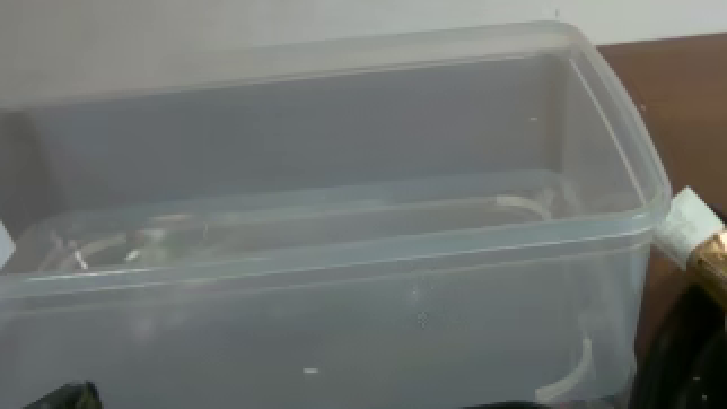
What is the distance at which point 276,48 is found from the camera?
60.4cm

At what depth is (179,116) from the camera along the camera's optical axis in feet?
1.399

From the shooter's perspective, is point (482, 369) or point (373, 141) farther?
point (373, 141)

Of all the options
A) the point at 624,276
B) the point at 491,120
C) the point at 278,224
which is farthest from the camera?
the point at 278,224

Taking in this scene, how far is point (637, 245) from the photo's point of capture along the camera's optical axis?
0.232 metres

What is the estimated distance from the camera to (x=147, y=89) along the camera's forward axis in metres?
0.421

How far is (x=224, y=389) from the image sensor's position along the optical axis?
295 mm

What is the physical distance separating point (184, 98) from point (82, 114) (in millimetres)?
59

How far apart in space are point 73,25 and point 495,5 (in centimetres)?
33.2

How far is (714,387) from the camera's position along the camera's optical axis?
289 millimetres

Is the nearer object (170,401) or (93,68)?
(170,401)

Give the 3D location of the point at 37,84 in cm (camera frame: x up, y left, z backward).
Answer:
(9.8, 25.9, -62.7)

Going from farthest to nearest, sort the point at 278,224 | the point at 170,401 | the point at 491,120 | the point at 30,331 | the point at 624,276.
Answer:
the point at 278,224 > the point at 491,120 > the point at 170,401 > the point at 30,331 > the point at 624,276

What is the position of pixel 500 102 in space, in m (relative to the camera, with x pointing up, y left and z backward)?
(0.056, -0.076, -0.399)

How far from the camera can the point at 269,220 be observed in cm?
44.3

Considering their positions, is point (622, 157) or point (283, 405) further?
point (283, 405)

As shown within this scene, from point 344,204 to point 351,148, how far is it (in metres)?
0.035

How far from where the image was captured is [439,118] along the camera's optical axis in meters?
0.410

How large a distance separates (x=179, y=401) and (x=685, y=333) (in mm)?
208

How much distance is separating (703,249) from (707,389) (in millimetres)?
57

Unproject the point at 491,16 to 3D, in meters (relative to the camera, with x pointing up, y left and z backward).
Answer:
(0.154, -0.105, -0.587)

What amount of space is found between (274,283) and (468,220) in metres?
0.190

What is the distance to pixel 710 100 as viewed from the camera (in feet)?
1.629
